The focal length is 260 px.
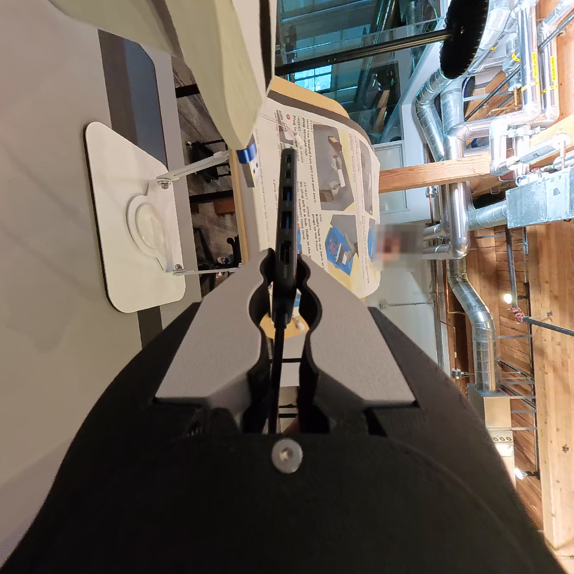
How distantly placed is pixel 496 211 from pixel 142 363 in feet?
9.927

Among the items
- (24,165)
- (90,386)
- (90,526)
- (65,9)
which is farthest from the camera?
(90,386)

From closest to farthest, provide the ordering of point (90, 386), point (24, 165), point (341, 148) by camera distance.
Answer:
point (24, 165)
point (90, 386)
point (341, 148)

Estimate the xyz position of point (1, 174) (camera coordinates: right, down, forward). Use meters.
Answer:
(-0.225, -0.089, 0.198)

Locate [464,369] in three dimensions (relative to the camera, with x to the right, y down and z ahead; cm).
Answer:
(257.3, 118.0, 378.3)

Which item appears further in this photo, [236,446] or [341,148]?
[341,148]

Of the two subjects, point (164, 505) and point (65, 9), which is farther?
point (65, 9)

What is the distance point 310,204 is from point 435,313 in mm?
4723

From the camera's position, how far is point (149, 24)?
0.219ft

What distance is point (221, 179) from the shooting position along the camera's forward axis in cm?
298.7

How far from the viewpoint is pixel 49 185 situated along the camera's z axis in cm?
23.4

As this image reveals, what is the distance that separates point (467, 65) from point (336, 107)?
1.544 m

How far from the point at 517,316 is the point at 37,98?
332.3 cm

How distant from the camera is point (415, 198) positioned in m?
3.678

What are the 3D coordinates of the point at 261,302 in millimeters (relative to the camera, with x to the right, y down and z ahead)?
(-10, 6, 102)

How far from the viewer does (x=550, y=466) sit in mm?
2592

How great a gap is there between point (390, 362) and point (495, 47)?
3.755m

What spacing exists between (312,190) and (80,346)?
1.080 ft

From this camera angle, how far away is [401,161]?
3.701 meters

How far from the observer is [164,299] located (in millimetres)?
389

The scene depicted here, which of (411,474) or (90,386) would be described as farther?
(90,386)

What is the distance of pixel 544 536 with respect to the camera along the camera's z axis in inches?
108.76

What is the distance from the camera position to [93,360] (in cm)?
26.6
